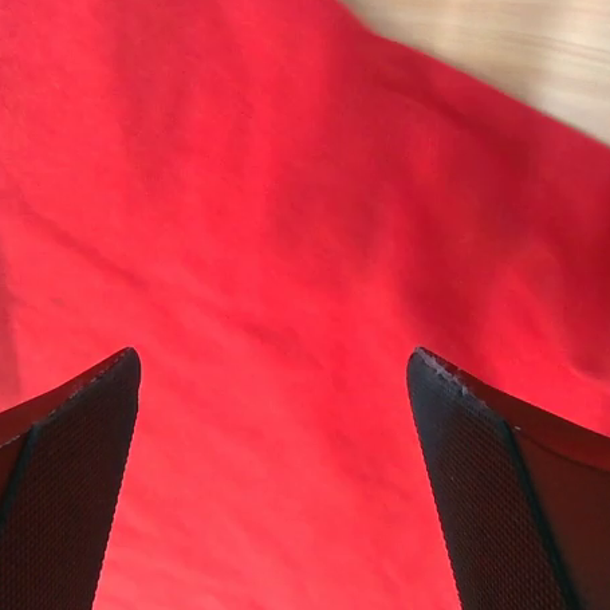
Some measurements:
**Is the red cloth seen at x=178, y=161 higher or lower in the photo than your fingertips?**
Higher.

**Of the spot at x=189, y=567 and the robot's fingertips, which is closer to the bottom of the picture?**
The spot at x=189, y=567.

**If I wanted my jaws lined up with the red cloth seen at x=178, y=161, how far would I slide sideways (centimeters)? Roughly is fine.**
3 centimeters left.

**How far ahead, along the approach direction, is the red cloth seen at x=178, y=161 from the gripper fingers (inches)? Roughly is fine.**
3 inches.

